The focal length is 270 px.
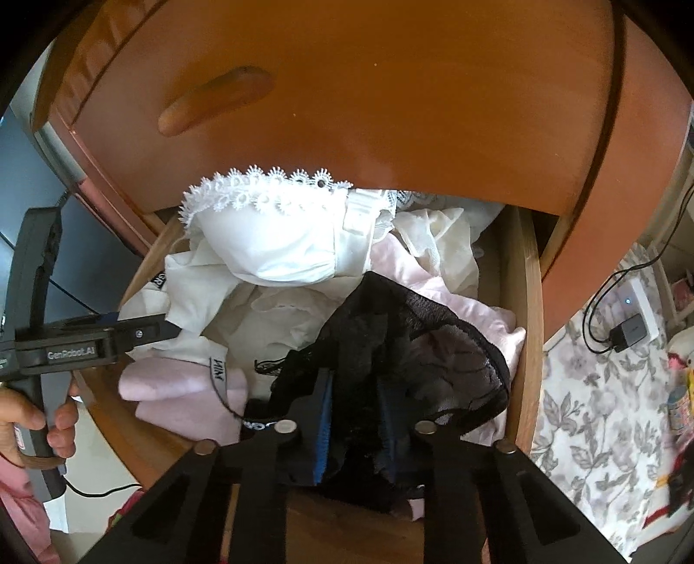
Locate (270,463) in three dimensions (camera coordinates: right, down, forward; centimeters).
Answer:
(-2.2, 4.3, 6.1)

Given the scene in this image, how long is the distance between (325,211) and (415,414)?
92 mm

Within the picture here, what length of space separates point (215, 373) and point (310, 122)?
0.159 metres

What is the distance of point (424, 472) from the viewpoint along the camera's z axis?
0.202ft

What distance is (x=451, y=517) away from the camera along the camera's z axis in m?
0.042

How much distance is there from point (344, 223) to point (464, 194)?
0.199 ft

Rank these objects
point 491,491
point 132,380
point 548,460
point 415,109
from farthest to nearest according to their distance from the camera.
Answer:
1. point 548,460
2. point 132,380
3. point 415,109
4. point 491,491

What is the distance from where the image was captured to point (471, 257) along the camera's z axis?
0.155 meters

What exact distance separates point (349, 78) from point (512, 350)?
142 mm

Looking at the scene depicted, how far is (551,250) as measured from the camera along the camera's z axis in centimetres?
12.3

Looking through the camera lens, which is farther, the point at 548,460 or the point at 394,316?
the point at 548,460

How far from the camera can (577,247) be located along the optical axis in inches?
4.08

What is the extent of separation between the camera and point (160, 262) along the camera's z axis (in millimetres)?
245

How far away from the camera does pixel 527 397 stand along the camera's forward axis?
0.101m

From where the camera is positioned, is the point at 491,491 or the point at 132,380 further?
the point at 132,380

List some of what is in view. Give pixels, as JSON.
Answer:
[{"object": "lace-trimmed white bra", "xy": [269, 234]}]

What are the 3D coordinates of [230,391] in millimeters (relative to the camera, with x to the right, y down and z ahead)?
(-82, 58, 160)

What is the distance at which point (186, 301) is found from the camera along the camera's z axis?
15.1 centimetres
